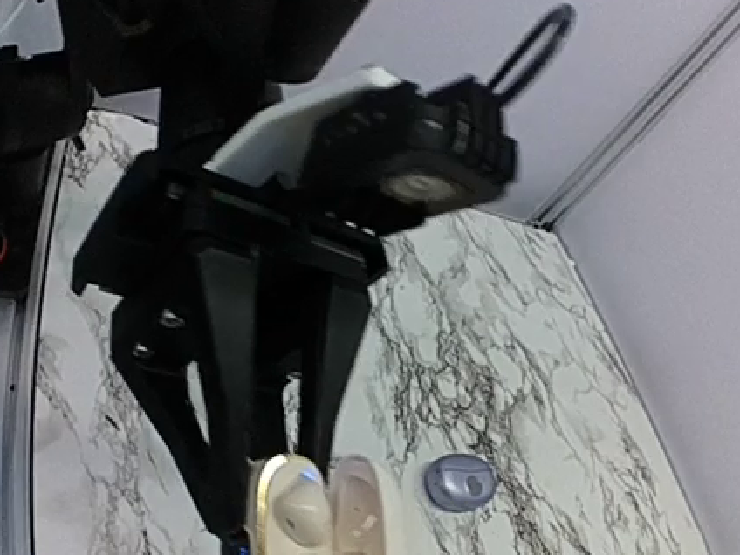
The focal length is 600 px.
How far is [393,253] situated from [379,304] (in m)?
0.085

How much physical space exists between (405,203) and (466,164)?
2.7cm

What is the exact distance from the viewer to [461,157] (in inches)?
5.24

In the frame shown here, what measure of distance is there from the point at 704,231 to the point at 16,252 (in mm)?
794

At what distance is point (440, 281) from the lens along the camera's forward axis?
67.0cm

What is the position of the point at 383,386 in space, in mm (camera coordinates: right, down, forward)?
(11, 96, 525)

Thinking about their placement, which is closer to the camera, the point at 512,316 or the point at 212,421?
the point at 212,421

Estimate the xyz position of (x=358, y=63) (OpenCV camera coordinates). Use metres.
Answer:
(-0.015, -0.249, 0.673)

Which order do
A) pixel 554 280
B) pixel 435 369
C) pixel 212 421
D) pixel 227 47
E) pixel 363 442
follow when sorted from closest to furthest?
pixel 212 421, pixel 227 47, pixel 363 442, pixel 435 369, pixel 554 280

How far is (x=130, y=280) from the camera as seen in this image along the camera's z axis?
185 millimetres

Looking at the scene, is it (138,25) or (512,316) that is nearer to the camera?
(138,25)

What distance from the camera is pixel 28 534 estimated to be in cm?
29.7

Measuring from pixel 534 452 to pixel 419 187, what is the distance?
49.0cm

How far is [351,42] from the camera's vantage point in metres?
0.649

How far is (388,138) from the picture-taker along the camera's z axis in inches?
5.27

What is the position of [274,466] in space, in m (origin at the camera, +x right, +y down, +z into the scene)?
(-0.026, 0.051, 0.155)

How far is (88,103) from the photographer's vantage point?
1.250 ft

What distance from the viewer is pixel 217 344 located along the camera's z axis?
157mm

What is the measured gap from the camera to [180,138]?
215 mm

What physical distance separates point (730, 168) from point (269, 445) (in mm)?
760

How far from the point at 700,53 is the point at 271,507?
888 mm

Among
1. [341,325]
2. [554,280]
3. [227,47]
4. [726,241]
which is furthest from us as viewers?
[554,280]

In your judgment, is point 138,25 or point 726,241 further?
point 726,241
